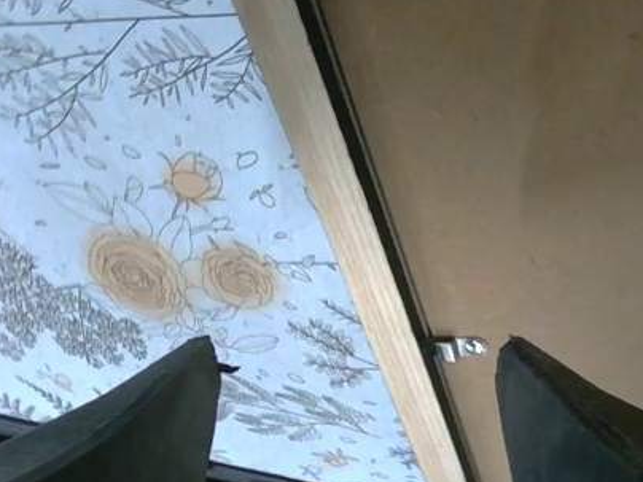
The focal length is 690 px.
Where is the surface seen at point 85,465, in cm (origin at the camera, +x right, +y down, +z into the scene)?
(-2.8, 2.6, 8.1)

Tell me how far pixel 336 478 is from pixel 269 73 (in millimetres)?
184

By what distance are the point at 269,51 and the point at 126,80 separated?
0.051m

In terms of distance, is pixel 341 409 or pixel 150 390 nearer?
pixel 150 390

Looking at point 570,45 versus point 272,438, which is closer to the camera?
point 570,45

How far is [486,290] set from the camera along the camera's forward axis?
19.5 centimetres

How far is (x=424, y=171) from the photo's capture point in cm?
17.9

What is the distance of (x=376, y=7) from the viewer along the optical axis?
0.157m

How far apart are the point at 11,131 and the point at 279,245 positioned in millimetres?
94

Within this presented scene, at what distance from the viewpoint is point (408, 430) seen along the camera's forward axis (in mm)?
245

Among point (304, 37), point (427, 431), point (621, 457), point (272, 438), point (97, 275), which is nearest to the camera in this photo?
point (621, 457)

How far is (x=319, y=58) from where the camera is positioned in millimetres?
168

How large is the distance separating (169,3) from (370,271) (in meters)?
0.091

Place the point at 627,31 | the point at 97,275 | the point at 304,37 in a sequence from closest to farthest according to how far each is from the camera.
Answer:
the point at 627,31
the point at 304,37
the point at 97,275

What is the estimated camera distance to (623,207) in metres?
0.166

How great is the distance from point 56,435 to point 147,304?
170 millimetres

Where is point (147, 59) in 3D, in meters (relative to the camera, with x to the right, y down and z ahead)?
(-0.048, -0.050, 0.196)

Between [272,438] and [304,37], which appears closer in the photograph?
[304,37]

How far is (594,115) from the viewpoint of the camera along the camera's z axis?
0.155 metres

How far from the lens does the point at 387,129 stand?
17.5cm

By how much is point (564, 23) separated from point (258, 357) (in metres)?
0.163

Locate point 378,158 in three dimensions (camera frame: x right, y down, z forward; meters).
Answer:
(0.015, -0.022, 0.181)

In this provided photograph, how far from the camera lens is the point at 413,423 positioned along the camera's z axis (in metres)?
0.241
